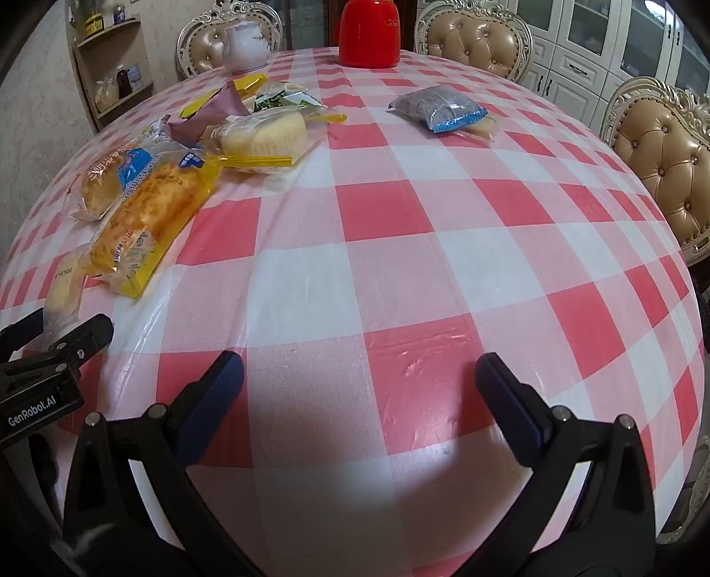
Q1. How far is the surface at x=246, y=183 to the surface at x=435, y=63? No need to be exact.
A1. 0.72 metres.

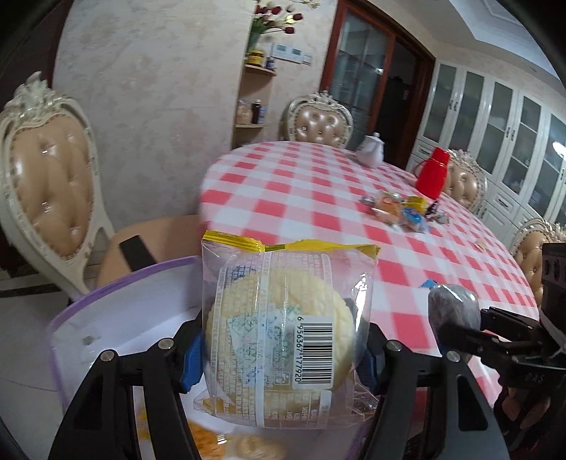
Q2. How far is the surface at x=339, y=232 to the surface at x=402, y=134? No need to be exact.
A2. 2.80 metres.

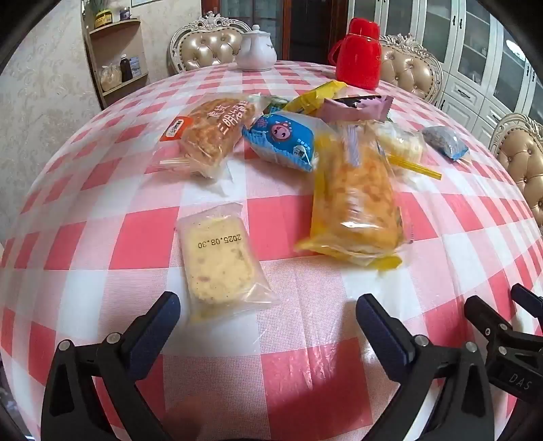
Q3. How far is the surface at x=207, y=267 to the surface at x=119, y=93? No need to be exact.
A3. 1.20 metres.

